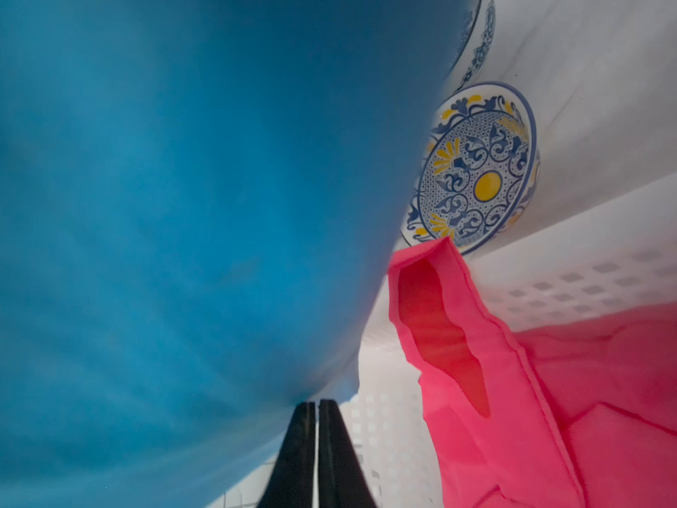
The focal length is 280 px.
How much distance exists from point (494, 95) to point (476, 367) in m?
0.186

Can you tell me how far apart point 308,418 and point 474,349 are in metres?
0.123

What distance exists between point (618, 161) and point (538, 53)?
0.112 metres

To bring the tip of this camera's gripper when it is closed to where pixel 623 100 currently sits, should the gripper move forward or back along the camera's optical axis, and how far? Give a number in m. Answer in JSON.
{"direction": "forward", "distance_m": 0.092}

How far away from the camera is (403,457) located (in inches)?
11.46

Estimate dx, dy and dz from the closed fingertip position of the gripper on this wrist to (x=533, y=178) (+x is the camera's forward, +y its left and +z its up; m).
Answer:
(0.129, -0.151, 0.103)

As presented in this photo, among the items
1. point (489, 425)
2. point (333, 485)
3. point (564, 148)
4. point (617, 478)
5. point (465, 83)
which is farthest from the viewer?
point (465, 83)

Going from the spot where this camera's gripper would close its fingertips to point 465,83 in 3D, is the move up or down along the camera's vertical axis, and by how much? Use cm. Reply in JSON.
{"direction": "up", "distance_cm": 18.7}

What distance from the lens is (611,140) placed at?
0.189 metres

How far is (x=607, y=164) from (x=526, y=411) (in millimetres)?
149

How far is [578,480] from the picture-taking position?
146mm

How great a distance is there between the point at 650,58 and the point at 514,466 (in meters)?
0.233

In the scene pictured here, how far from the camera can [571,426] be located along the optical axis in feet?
0.479

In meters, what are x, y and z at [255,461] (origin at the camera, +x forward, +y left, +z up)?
(0.122, 0.037, -0.085)

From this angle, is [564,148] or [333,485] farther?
[564,148]

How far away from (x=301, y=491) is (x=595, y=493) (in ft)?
0.526

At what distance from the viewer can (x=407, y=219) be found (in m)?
0.276

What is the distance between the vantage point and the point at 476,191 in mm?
258

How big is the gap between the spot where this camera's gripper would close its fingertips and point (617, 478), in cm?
14.1

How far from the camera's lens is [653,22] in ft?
0.596

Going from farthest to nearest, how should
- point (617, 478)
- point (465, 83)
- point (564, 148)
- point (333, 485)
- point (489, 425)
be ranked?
point (465, 83), point (564, 148), point (489, 425), point (617, 478), point (333, 485)

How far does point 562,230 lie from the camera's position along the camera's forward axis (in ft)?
0.366

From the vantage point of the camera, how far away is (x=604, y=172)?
0.189 metres

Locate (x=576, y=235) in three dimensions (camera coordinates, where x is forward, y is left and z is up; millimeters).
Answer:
(110, -85, 6)

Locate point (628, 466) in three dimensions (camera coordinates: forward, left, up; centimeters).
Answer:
(13.2, -12.3, -8.5)

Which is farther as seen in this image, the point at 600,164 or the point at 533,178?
the point at 533,178

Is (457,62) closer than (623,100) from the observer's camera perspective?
No
